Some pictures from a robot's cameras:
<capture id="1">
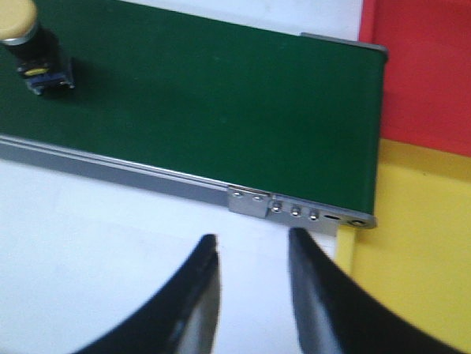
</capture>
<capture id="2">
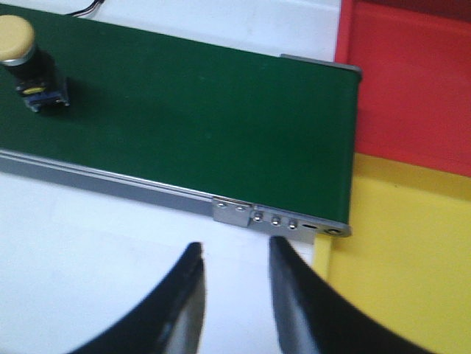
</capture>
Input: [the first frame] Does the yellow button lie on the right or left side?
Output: left
